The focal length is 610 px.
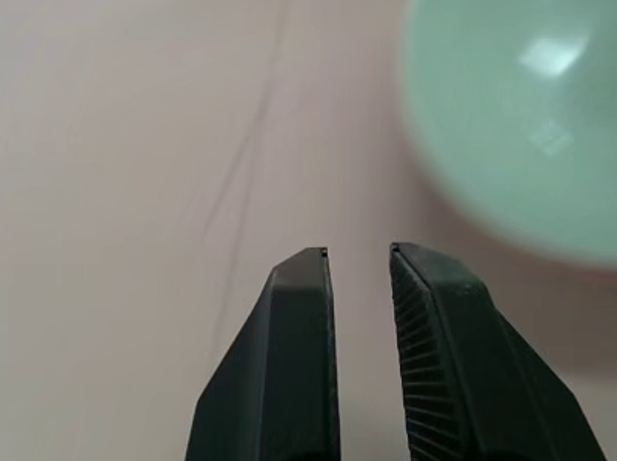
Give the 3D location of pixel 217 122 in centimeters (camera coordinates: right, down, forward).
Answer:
(-4.7, -5.7, 31.5)

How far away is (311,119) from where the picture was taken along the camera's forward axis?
276 mm

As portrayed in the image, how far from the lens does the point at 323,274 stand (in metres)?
0.081

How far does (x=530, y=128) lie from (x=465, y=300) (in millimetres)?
134

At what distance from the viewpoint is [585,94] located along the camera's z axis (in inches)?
7.54

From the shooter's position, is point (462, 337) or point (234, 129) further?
point (234, 129)

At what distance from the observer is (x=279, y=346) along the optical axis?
6.8 centimetres

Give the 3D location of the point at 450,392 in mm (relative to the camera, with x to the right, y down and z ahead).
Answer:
(15, 17, 65)

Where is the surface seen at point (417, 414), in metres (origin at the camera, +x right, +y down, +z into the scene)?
(0.014, 0.023, 0.078)

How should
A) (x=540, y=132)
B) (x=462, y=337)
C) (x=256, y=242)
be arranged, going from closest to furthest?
(x=462, y=337) < (x=540, y=132) < (x=256, y=242)

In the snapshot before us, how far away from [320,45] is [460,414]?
0.247 meters

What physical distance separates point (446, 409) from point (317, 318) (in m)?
0.017

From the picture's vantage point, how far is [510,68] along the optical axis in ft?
0.637

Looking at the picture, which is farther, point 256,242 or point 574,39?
point 256,242

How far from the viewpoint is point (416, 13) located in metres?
0.181

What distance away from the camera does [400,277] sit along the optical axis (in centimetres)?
9.1

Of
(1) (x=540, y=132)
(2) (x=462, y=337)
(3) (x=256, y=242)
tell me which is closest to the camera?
(2) (x=462, y=337)

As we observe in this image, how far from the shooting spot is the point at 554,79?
0.195m

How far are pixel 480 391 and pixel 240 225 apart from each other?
0.228 m

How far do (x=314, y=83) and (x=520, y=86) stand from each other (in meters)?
0.111

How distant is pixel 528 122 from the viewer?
19.2 centimetres
